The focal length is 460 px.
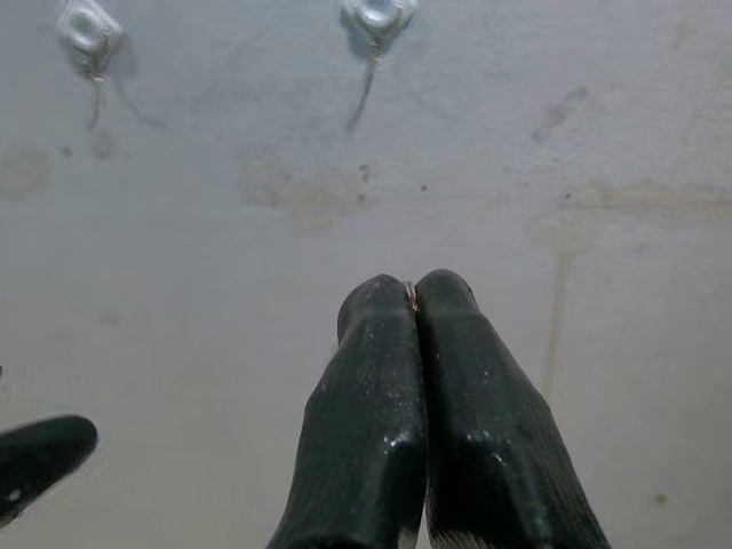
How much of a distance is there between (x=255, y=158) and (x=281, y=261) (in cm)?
10.1

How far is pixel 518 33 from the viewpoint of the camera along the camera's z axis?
1.155ft

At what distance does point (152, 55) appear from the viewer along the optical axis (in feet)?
1.292

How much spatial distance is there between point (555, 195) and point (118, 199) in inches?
16.05

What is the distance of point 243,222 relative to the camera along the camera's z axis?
44.5cm

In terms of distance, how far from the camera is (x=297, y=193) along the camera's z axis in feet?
1.402

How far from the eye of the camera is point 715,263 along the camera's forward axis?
0.400m

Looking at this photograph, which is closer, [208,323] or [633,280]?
[633,280]

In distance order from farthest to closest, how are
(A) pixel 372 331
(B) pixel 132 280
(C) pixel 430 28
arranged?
(B) pixel 132 280, (C) pixel 430 28, (A) pixel 372 331

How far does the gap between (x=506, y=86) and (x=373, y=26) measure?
0.375ft

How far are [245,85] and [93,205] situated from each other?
0.660ft

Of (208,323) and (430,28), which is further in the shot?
(208,323)

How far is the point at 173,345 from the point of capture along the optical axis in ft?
1.685

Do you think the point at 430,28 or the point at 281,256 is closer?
the point at 430,28

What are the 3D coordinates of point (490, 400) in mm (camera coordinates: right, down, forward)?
(16, 17, 61)

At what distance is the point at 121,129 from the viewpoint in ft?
1.387

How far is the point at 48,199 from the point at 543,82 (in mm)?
473

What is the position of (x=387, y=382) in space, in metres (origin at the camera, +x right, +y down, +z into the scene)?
(0.003, 0.015, 0.062)

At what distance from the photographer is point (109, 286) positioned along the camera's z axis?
1.619 ft

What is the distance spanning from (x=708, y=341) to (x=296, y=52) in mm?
451

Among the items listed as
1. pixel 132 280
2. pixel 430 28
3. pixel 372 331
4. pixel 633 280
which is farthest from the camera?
pixel 132 280

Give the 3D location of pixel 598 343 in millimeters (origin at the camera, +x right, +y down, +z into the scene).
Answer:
(225, 71, 445)

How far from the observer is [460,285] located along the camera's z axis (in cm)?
9.5
